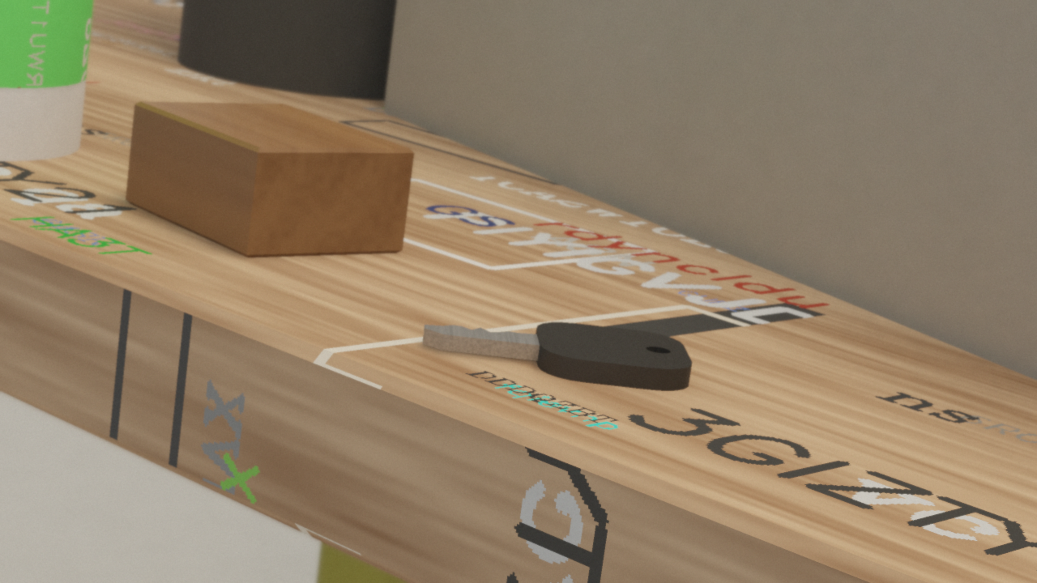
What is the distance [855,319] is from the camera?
1.406 feet

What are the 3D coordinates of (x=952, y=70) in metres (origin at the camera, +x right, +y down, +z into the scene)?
(0.078, -0.040, 0.417)

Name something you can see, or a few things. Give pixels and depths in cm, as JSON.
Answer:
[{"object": "block", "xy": [269, 179], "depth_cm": 41.0}]

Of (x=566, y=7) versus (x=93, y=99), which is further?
(x=93, y=99)

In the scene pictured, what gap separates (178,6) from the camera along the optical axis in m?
0.764

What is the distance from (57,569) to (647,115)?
2.181 m

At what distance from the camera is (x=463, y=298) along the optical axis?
0.403 metres

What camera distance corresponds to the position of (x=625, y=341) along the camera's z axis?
0.372 meters

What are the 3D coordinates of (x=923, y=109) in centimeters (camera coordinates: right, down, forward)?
(7.4, -3.3, 42.4)

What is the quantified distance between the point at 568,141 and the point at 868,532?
235mm

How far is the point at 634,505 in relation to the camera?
0.314 m

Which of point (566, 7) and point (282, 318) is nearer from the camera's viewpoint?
point (282, 318)

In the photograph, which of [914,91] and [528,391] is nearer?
[528,391]

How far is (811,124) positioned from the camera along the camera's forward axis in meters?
0.451

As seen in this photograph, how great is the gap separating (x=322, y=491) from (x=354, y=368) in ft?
0.067

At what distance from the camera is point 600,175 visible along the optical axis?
51.4cm

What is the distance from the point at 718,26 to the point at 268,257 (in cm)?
11.6

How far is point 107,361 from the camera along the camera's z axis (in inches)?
15.40
